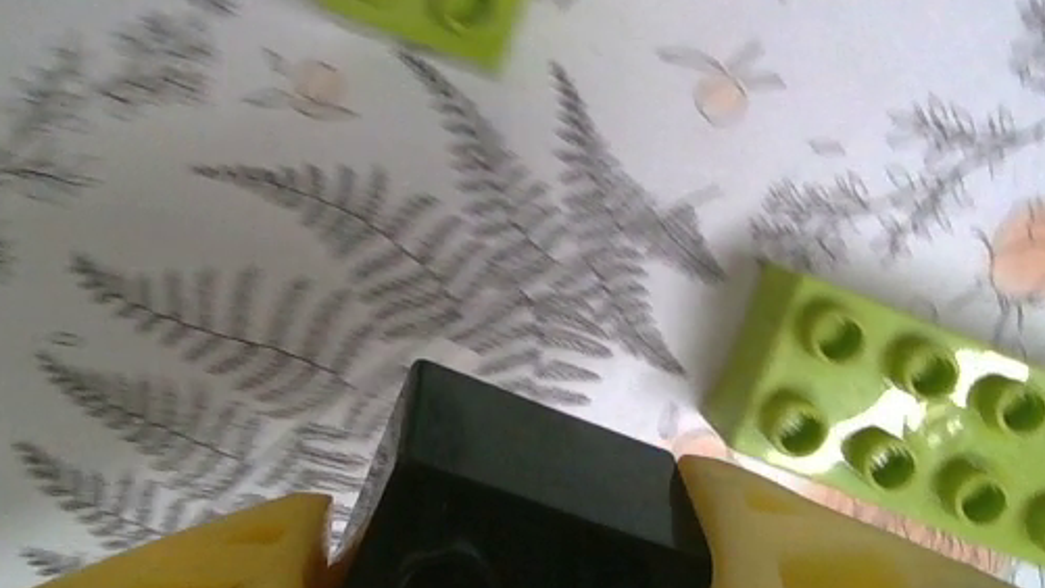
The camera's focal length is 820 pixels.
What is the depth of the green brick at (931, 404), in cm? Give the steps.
Actual size ≈ 3.1 cm
Edges: (891, 507), (959, 334)
Apparent size = √((959 - 891)² + (507 - 334)²) = 186 px
Distance = focal length × actual size / apparent size = 820 × 3.1 / 186 = 13.7 cm
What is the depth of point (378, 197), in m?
0.150
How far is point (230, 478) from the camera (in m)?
0.154
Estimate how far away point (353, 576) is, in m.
0.077
